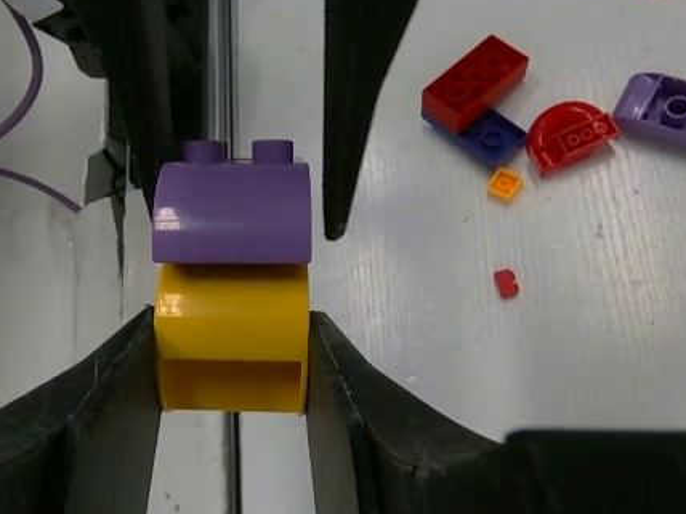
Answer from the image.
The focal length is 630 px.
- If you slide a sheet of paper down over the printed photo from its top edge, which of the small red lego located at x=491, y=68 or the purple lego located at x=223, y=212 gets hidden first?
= the small red lego
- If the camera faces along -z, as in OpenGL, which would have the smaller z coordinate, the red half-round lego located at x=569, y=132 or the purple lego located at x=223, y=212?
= the red half-round lego
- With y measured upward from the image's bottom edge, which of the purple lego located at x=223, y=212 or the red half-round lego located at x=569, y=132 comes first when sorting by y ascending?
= the purple lego
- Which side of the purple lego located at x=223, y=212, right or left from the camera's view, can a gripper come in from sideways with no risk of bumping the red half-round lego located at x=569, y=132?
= left
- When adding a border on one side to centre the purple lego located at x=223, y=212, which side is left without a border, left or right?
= right
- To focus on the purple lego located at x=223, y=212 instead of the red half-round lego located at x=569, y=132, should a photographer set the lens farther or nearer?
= nearer
